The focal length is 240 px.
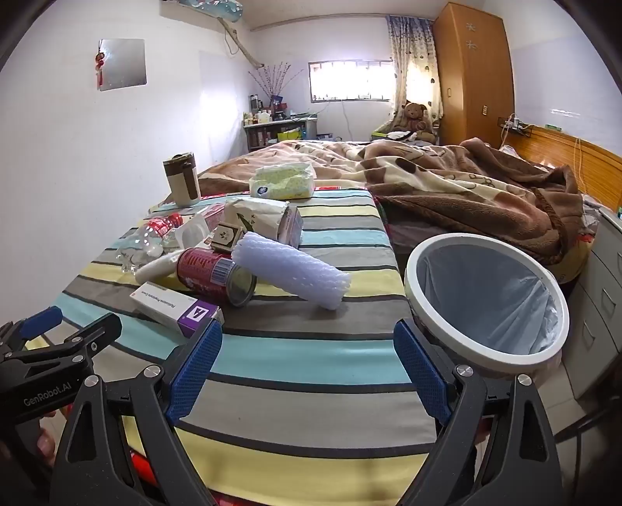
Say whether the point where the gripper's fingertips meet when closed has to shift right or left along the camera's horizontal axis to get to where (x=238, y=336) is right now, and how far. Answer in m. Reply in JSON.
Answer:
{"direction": "left", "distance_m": 0.062}

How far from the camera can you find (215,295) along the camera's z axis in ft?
0.739

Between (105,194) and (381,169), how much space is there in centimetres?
138.6

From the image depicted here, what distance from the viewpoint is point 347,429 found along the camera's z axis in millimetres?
128

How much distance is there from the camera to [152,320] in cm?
22.5

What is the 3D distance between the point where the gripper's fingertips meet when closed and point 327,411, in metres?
0.072

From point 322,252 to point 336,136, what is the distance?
103.33 inches

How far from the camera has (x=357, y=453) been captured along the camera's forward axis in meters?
0.112

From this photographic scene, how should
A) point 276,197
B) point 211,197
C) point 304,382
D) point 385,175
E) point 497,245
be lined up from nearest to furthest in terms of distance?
point 304,382 < point 497,245 < point 276,197 < point 211,197 < point 385,175

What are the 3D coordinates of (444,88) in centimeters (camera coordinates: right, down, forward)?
(139.8, -170.2, 163.2)

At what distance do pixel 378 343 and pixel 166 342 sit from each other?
201 mm

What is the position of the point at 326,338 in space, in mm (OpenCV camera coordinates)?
(19, 69, 198)

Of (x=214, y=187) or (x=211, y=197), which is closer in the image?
(x=211, y=197)

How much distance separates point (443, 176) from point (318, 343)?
88.7 centimetres

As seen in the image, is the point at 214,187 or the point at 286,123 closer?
the point at 214,187

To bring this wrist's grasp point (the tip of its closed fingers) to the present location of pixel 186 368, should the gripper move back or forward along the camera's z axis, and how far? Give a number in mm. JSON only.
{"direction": "back", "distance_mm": 58}

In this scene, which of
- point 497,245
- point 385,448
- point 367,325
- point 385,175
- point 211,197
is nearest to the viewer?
point 385,448

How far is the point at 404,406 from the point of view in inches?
5.32

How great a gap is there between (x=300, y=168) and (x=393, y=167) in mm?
389

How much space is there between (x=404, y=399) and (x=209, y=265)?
0.211 meters

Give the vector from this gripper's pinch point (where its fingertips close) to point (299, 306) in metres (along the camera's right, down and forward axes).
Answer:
(-0.006, 0.011, 0.106)

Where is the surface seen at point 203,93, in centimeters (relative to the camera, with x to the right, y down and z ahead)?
(-86.2, -138.9, 153.3)

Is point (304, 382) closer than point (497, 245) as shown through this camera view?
Yes

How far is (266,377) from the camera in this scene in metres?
0.169

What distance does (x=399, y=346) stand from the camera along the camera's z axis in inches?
3.85

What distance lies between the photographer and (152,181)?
129.1 cm

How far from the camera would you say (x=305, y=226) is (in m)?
0.383
